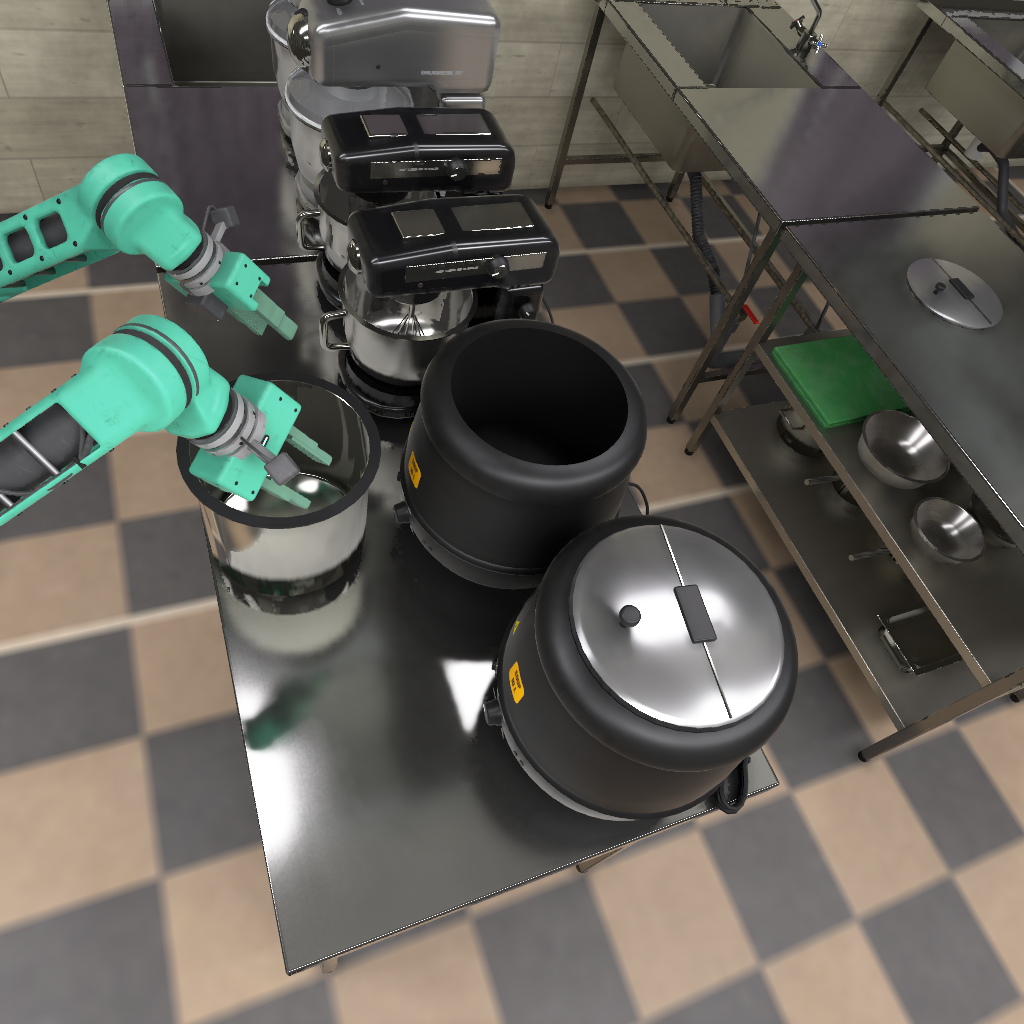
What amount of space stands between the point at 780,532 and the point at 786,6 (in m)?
2.159

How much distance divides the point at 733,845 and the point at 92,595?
5.638ft

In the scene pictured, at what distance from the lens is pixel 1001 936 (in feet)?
6.247

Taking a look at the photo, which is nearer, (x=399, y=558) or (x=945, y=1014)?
(x=399, y=558)

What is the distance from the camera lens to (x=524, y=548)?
41.27 inches

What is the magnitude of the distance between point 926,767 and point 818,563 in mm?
628

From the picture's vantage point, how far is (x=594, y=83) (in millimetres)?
2950

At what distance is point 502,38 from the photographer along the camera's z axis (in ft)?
8.799

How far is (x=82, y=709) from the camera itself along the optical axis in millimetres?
1779

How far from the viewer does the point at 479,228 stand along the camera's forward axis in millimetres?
1140

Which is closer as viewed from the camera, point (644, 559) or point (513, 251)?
point (644, 559)

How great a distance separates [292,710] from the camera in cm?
103.1

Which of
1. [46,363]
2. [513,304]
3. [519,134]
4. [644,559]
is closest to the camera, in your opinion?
[644,559]

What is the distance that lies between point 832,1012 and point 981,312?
1.671m

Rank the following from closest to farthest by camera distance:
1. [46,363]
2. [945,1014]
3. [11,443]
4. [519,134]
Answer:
[11,443], [945,1014], [46,363], [519,134]

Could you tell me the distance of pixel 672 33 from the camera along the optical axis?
2.619 m

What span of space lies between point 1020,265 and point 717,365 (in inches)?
36.85

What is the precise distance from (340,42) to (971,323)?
152.2 centimetres

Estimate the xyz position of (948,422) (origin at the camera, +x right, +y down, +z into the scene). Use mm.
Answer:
(924, -190, 1625)

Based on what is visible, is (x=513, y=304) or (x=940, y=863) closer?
(x=513, y=304)

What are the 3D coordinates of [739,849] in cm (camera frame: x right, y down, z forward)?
(56.2, 83.4, 189.6)

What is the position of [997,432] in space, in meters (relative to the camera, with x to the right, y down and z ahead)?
(1.037, -0.170, 1.638)

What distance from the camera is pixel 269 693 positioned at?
3.404 ft
